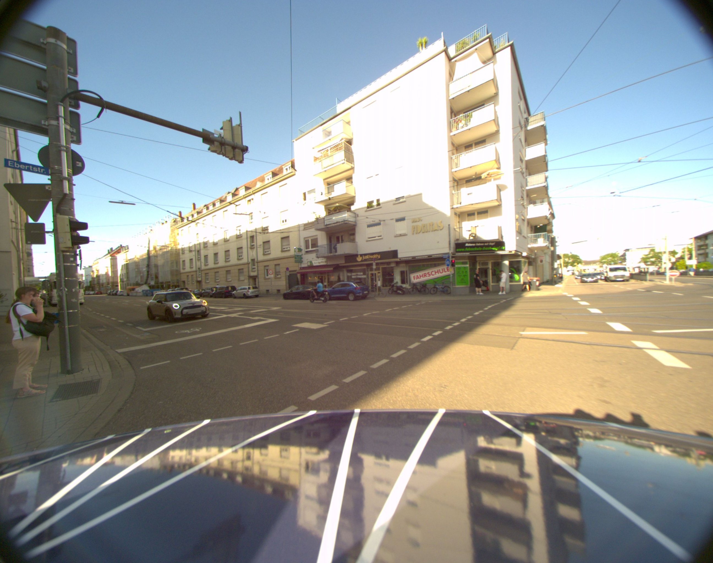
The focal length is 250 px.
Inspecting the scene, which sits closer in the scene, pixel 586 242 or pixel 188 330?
pixel 188 330

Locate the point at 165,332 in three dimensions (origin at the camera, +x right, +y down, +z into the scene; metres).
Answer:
(-7.81, 1.94, 10.15)

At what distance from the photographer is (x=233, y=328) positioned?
9.79 m

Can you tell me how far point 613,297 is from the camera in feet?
43.8

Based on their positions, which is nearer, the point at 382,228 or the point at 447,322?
the point at 447,322

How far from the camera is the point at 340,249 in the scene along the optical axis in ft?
76.6

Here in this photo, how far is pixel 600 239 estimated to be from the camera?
29.1m

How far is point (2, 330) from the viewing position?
3.66m

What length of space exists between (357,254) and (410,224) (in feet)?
19.5

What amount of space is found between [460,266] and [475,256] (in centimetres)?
342

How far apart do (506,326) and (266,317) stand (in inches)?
394

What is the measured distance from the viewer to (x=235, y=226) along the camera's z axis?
38531 millimetres

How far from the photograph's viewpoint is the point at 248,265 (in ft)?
120

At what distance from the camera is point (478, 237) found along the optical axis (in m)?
18.1

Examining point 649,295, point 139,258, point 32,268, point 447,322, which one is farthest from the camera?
point 139,258

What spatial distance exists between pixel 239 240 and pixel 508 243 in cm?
3507

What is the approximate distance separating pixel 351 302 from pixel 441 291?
7.64m

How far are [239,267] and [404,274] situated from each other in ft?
88.4

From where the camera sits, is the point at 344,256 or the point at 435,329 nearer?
the point at 435,329

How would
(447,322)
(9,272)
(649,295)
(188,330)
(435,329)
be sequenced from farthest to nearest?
(9,272) > (649,295) > (188,330) > (447,322) > (435,329)

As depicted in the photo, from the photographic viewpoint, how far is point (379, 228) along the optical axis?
22.4 meters

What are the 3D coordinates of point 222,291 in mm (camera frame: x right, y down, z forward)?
(-18089, 941, 33343)

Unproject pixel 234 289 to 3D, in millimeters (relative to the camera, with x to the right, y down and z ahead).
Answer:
(-16597, 655, 33596)
